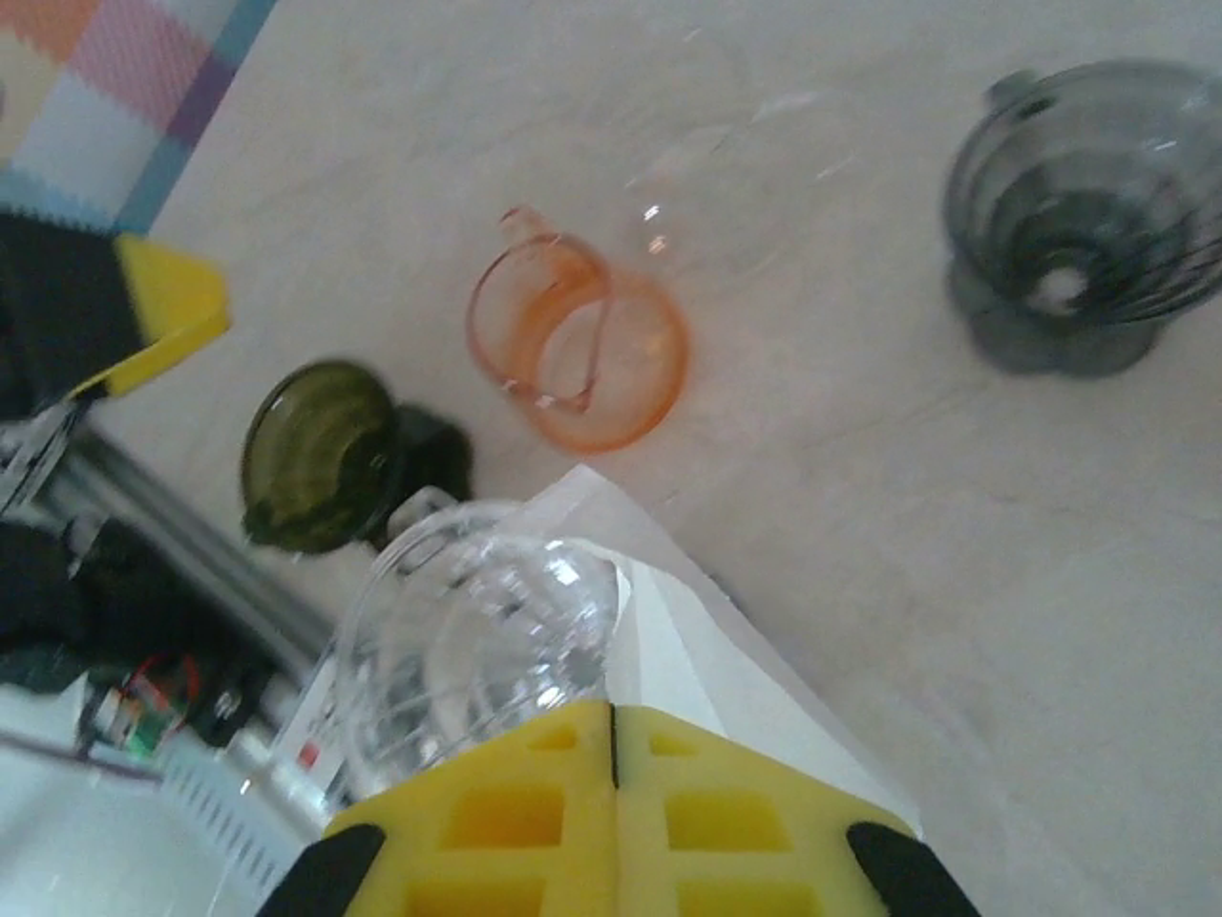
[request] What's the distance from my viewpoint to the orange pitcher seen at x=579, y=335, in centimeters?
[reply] Approximately 43.9 cm.
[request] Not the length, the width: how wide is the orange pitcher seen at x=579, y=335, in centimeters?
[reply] It's about 10.0 cm across.
